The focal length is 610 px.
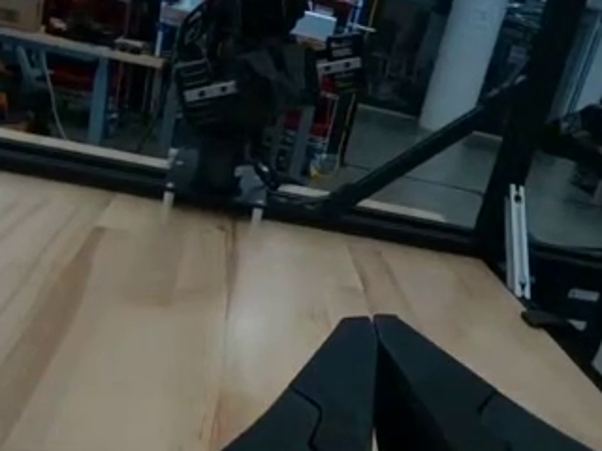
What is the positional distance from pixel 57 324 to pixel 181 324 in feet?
0.295

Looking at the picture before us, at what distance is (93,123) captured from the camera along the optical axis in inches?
122.83

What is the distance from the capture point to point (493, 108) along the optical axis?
29.43 inches

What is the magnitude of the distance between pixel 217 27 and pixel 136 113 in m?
3.500

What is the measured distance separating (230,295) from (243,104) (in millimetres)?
193

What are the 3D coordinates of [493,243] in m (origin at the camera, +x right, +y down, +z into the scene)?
(0.254, 0.024, 0.791)

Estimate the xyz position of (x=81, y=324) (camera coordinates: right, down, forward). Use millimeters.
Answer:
(-160, 72, 449)

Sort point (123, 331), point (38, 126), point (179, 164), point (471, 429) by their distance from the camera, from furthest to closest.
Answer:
point (38, 126) → point (179, 164) → point (123, 331) → point (471, 429)

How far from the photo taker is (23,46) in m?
2.675

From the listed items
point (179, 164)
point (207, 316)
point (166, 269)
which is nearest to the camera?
point (207, 316)

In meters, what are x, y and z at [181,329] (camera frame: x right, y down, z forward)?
(-0.092, 0.081, 0.473)

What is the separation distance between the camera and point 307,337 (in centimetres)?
50.3

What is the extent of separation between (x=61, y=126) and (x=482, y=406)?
349.9cm

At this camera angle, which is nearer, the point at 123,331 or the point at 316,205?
the point at 123,331

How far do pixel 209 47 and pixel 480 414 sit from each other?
1.978 ft

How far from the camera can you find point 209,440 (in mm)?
359

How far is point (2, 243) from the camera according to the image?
1.785ft

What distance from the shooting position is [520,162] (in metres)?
0.765

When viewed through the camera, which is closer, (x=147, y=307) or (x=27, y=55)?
(x=147, y=307)

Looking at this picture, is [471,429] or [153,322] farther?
[153,322]

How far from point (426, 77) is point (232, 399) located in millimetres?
5144

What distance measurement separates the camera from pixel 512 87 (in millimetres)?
738

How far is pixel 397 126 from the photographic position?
5.265 metres
